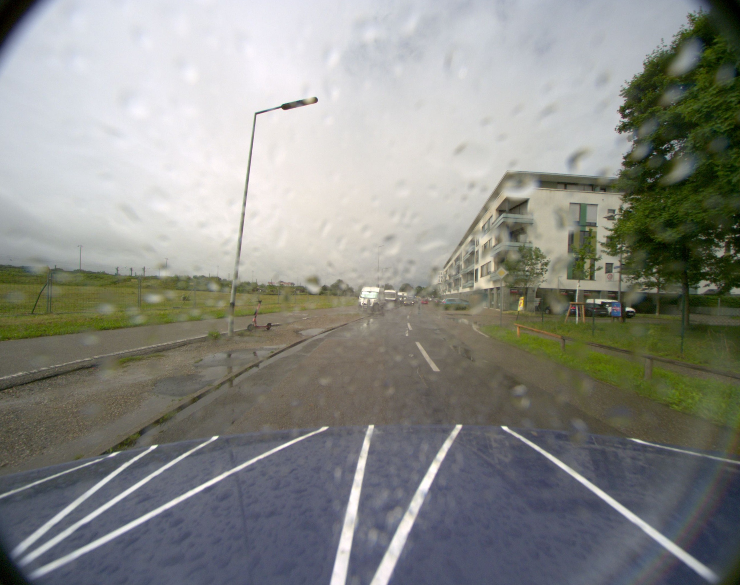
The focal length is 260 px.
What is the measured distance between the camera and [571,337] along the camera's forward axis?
35.7 feet

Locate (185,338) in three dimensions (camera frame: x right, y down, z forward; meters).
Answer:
(-5.81, 1.33, 8.10)

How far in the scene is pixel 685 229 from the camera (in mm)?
9707

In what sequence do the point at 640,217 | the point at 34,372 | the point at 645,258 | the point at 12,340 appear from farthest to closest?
the point at 645,258 → the point at 640,217 → the point at 12,340 → the point at 34,372

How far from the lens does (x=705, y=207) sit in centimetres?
846

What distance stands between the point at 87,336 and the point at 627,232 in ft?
67.1

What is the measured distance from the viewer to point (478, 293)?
51720 millimetres

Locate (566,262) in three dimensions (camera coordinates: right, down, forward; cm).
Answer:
(2504, -419, 3341)

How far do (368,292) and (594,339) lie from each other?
18946mm

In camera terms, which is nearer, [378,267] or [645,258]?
[645,258]

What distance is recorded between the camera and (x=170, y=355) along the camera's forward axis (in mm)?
6420

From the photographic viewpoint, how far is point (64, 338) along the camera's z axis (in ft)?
22.5

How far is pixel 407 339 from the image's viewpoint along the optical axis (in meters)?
9.42

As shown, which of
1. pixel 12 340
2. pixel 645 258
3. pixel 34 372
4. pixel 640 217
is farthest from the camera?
pixel 645 258

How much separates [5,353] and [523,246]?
3209 centimetres

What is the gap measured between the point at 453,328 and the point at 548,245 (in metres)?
27.7

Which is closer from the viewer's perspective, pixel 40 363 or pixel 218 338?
pixel 40 363

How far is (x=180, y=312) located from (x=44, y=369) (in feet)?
35.5

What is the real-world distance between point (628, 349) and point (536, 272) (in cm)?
2105

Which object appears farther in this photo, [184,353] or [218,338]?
[218,338]

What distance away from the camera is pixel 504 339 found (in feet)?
33.2

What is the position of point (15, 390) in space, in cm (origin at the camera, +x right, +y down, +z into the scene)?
(-528, 140, 385)

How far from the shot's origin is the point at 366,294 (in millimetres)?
26379
